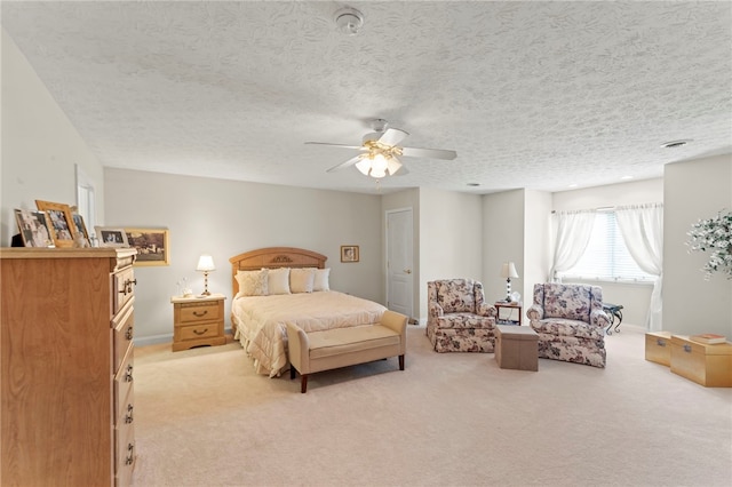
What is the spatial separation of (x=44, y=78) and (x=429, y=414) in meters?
3.79

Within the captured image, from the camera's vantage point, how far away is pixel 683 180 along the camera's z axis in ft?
13.7

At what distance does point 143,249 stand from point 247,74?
3.91 m

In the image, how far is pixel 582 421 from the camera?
279cm

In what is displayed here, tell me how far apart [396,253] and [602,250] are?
151 inches

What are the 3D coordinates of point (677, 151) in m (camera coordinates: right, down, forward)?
(3.59, -1.06, 3.79)

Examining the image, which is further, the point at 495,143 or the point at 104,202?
the point at 104,202

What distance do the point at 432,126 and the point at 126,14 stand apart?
7.47 feet

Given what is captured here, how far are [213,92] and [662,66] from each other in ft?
9.69

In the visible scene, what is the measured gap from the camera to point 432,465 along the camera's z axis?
2246 mm

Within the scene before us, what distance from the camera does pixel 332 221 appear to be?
259 inches

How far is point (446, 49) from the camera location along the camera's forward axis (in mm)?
1836

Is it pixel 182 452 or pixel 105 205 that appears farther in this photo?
pixel 105 205

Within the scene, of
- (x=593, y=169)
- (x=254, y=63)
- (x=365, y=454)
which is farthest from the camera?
(x=593, y=169)

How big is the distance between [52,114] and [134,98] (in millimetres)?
569

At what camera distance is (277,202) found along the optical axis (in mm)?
5957

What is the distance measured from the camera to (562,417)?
2842 millimetres

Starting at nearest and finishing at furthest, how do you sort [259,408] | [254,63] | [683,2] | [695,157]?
1. [683,2]
2. [254,63]
3. [259,408]
4. [695,157]

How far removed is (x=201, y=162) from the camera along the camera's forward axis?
4383 millimetres

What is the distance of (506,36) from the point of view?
1726 mm

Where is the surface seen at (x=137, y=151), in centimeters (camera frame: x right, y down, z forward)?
(-267, -108, 384)

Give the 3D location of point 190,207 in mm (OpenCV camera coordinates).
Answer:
(-2777, -570, 5195)

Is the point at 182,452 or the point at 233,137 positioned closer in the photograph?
the point at 182,452
